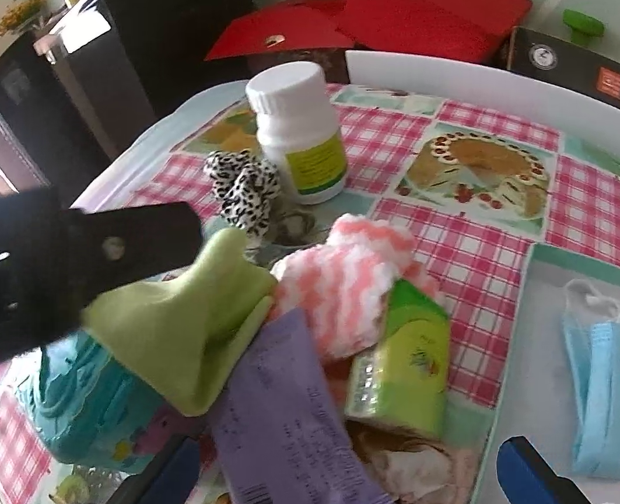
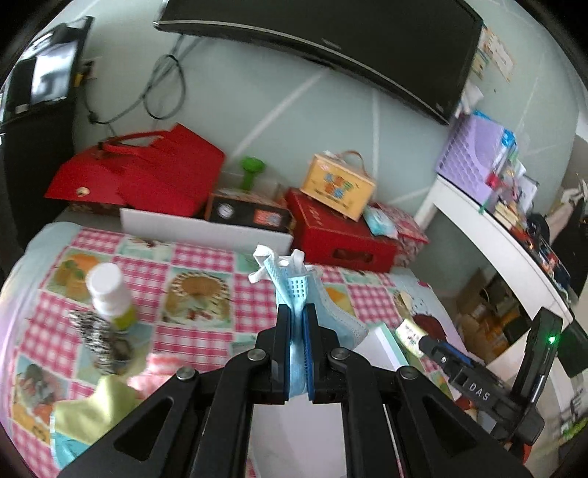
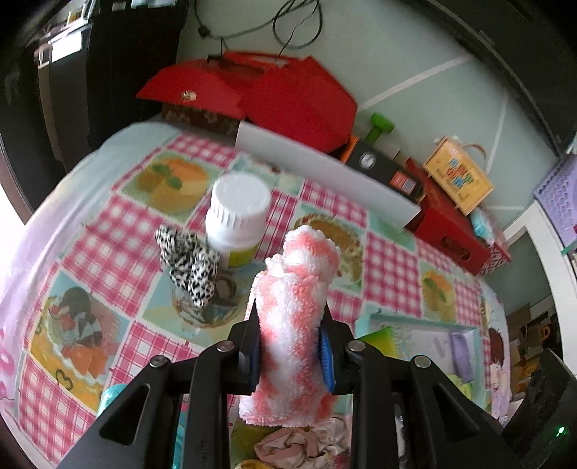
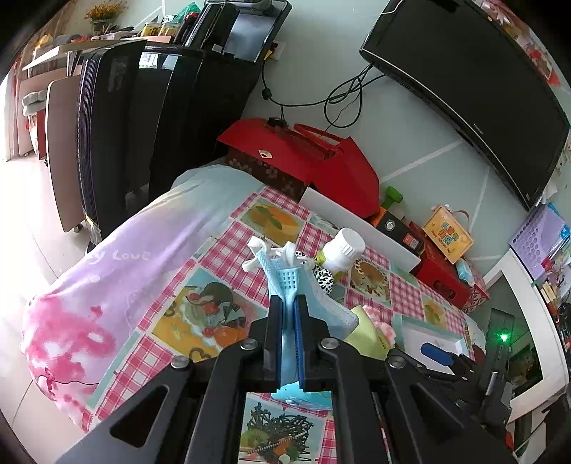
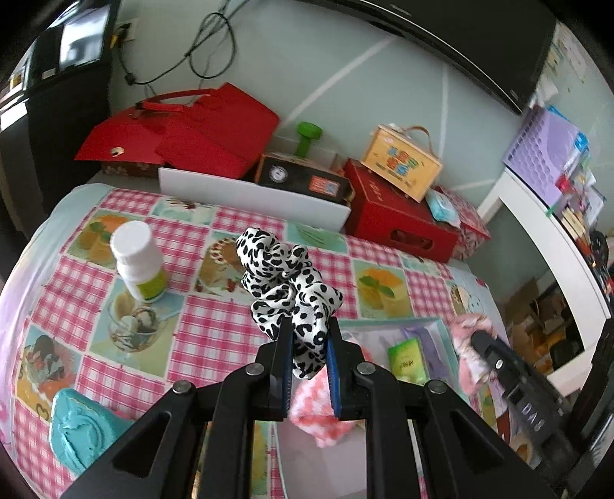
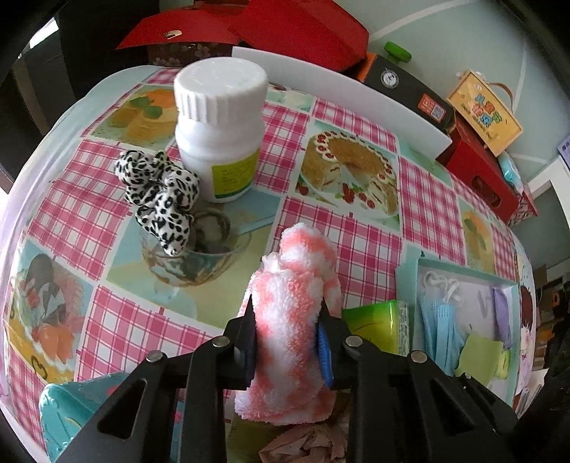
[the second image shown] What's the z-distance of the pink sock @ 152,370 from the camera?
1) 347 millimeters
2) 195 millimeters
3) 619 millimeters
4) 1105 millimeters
2) 195 millimeters

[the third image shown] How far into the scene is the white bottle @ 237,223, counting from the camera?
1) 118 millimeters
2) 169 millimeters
2) 169 millimeters

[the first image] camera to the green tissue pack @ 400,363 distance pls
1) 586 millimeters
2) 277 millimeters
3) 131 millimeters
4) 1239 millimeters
3) 131 millimeters

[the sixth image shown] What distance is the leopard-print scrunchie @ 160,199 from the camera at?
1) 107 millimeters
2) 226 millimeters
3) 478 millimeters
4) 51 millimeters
1) 107 millimeters

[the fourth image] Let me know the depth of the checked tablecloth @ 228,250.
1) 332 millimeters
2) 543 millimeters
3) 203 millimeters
1) 332 millimeters

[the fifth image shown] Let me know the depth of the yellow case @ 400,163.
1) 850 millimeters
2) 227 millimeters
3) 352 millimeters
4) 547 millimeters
4) 547 millimeters

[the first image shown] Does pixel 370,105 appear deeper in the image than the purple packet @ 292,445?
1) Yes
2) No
1) Yes

